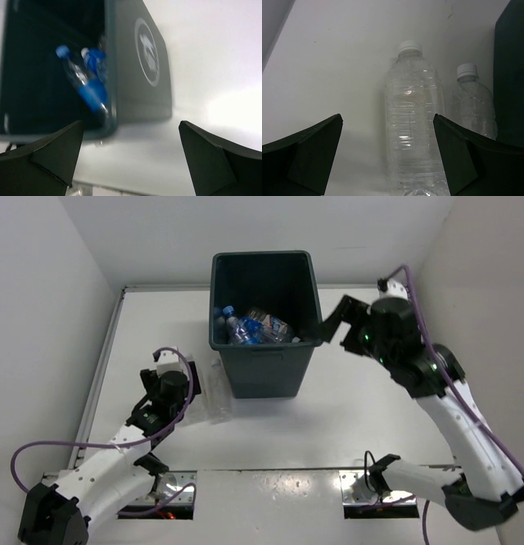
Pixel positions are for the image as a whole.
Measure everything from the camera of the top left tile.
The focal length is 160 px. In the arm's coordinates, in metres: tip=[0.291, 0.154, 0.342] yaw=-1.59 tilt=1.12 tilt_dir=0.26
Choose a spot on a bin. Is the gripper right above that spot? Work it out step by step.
Bin: at (141, 77)
Spot straight below the gripper: (192, 128)
Error right in the image: about -0.036 m
Error up in the image: about 0.079 m
Image right, in the arm's axes = (cos(yaw), sin(yaw)) = (cos(-1.59), sin(-1.59)) = (-0.019, -1.000)
Image up, in the arm's axes = (-sin(yaw), cos(yaw)) = (1.000, -0.019)
Move = error right * image right + error up * image up = -0.036 * (-0.019, -1.000) + 0.079 * (1.000, -0.019) = (0.080, 0.034) m
Target = tip + move = (0.291, 0.154) + (0.080, 0.034) = (0.371, 0.188) m
Distance to move = sqrt(0.080^2 + 0.034^2) = 0.087 m
Lined up (within 0.02 m)? 0.087 >= 0.02, so no
